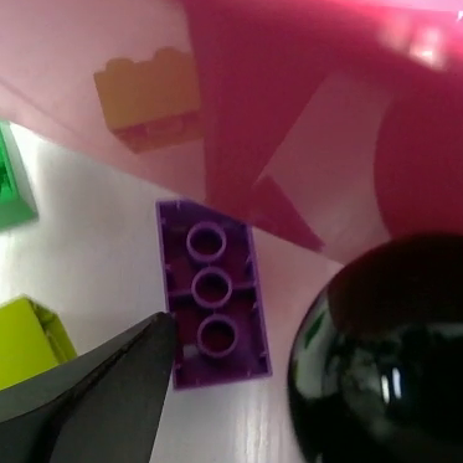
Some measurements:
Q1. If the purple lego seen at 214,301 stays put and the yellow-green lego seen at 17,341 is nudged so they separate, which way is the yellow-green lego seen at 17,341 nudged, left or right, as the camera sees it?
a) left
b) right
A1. a) left

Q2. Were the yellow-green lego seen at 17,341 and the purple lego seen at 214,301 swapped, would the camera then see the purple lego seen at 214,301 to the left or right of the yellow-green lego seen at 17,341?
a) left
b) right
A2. a) left

